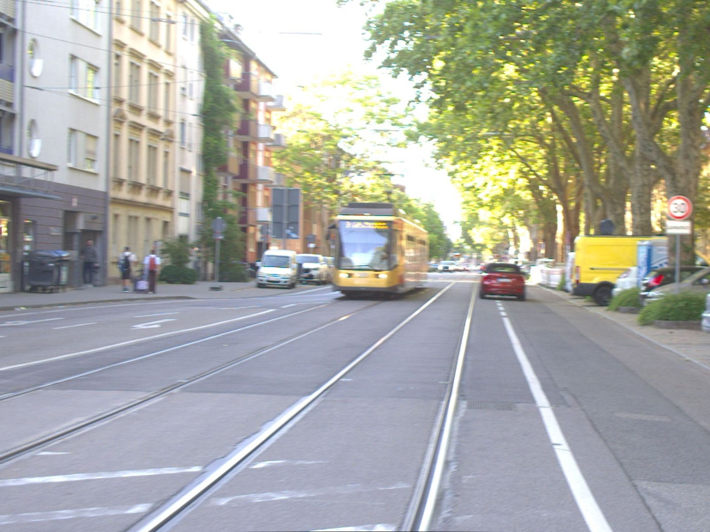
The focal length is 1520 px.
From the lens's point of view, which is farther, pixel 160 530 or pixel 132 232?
pixel 132 232

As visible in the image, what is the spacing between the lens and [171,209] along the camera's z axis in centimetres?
7276

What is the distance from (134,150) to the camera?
6538 centimetres

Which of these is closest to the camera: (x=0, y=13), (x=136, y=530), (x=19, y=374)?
(x=136, y=530)

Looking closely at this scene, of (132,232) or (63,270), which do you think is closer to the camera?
(63,270)

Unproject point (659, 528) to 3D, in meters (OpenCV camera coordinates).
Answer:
(1.81, 1.55, 9.05)

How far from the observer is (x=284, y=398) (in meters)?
16.3

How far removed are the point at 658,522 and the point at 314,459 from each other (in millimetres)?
3164

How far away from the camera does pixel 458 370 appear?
2101 centimetres

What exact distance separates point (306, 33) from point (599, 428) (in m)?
37.4

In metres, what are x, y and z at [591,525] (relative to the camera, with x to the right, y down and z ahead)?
(1.39, 1.52, 8.96)

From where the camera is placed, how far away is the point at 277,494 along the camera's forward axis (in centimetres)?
981

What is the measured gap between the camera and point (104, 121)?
60.0 metres

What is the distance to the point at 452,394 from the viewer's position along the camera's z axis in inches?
679

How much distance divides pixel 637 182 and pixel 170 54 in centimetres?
2269

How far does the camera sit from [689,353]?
91.6 feet

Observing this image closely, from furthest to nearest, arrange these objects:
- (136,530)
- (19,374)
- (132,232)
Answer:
1. (132,232)
2. (19,374)
3. (136,530)

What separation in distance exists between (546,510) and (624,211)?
5878 centimetres

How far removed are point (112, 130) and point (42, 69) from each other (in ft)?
31.9

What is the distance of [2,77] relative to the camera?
47.6 m

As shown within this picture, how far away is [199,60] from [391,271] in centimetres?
2892

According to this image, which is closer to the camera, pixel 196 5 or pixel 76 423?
pixel 76 423

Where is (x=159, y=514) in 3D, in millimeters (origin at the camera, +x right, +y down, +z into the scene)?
(-1150, 1456, 8987)
